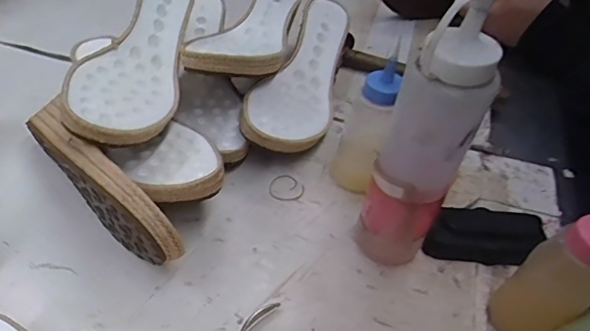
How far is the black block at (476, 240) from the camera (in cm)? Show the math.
Edge pixels: (431, 226), (544, 240)
Actual size ≈ 10.2 cm
Size in pixels = √((544 − 431)² + (240 − 226)²) = 114 px
Focal length ≈ 480 px
Distance from the camera = focal length × actual size ÷ size in pixels = 480 × 10.2 ÷ 114 = 42.9 cm
